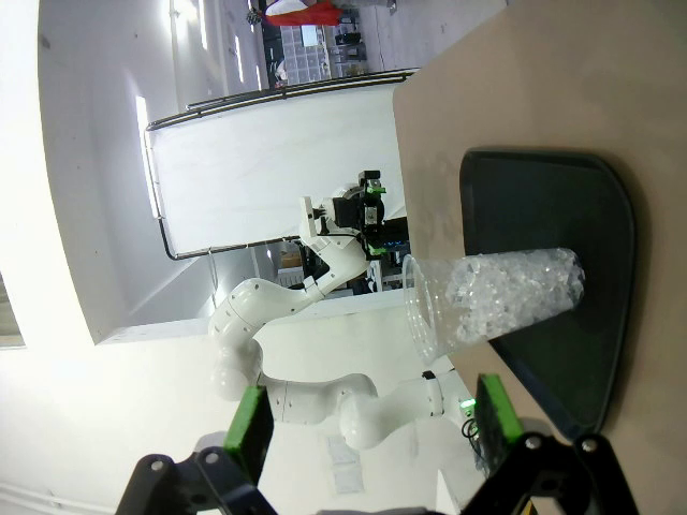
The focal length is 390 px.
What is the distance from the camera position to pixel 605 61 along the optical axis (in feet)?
0.660

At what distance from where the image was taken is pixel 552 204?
1.069ft

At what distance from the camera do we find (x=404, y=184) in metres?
0.940

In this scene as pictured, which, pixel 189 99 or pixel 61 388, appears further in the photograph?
pixel 189 99

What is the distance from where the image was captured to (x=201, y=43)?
14.574 feet

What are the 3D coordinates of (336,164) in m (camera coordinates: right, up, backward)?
(-0.043, 0.643, -2.301)

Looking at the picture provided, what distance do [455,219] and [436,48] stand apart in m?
2.595

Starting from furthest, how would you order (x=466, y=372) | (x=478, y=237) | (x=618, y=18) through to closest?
(x=466, y=372) > (x=478, y=237) > (x=618, y=18)

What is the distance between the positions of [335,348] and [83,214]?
6.445ft

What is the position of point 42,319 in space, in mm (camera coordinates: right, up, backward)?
(-2083, -344, -2063)

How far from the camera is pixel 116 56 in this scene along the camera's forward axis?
8.467ft

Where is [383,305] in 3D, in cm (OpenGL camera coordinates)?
(20.2, -18.0, -191.4)

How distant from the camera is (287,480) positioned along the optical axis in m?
2.263

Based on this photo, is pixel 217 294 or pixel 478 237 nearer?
pixel 478 237

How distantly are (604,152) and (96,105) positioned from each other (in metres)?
3.249

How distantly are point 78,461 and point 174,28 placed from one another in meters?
4.555

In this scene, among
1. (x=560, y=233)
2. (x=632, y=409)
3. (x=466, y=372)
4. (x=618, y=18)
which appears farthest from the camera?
(x=466, y=372)

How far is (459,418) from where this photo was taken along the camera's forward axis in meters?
0.881

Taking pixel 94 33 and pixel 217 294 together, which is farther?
pixel 217 294

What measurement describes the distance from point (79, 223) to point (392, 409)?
2434 mm

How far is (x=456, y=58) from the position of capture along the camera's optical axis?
0.466 metres

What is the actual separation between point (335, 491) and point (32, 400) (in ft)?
7.888

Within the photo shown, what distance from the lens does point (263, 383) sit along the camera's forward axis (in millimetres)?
891
